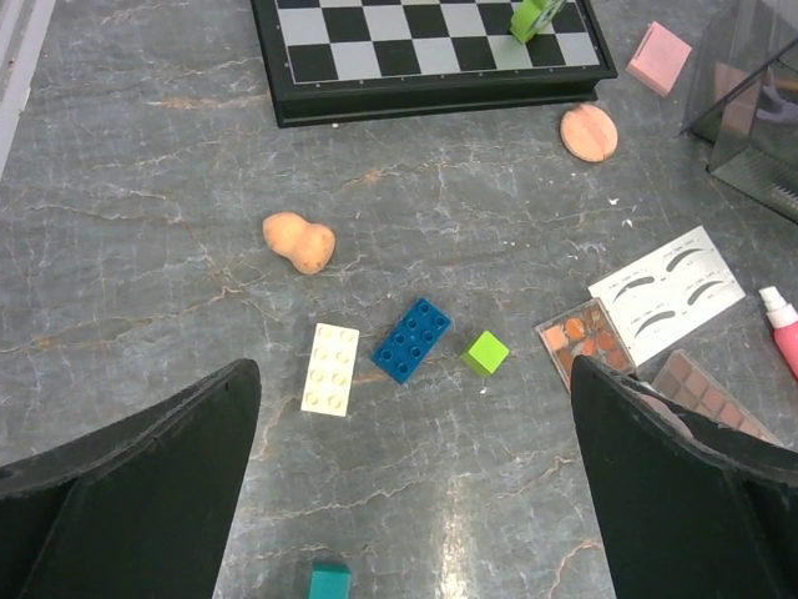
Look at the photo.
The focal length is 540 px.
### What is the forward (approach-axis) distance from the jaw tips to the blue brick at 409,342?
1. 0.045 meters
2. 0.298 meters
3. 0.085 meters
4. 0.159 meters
4

